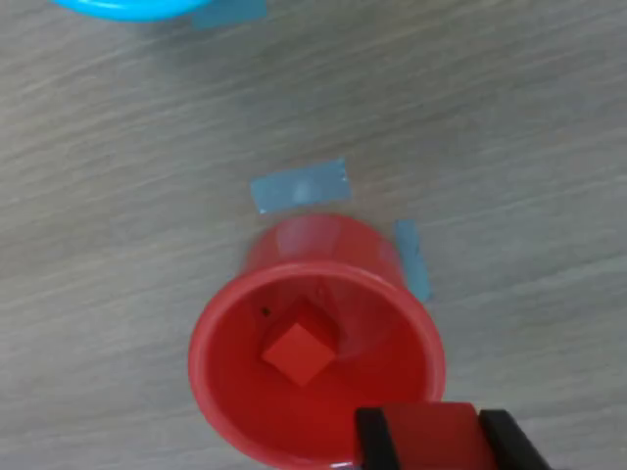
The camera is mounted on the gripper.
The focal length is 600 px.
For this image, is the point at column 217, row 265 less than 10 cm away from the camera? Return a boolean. False
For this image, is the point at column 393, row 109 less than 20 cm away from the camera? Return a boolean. False
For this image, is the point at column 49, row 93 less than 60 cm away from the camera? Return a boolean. True
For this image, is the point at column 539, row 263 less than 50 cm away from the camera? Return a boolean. True
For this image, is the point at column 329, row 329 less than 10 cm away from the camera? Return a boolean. False
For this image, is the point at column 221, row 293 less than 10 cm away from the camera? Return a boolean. False
